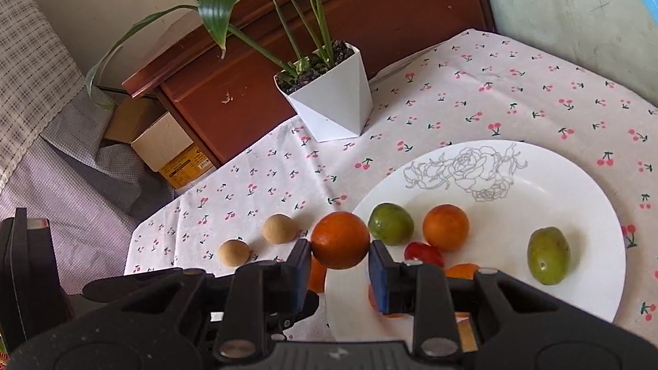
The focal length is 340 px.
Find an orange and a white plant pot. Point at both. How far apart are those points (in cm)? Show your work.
Orange: at (341, 238), depth ≈ 13.6 cm
White plant pot: at (333, 105), depth ≈ 34.1 cm
Offset in the image plane ≈ 9.0 cm
Depth offset = 34.1 − 13.6 = 20.5 cm
Distance = √(offset in the image plane² + depth offset²) = √(9.0² + 20.5²) = 22.4 cm
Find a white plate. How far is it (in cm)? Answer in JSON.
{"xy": [512, 188], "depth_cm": 22.8}
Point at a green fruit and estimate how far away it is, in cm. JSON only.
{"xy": [548, 253], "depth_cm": 16.1}
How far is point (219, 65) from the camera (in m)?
0.372
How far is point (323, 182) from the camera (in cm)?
33.0
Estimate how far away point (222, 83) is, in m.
0.386
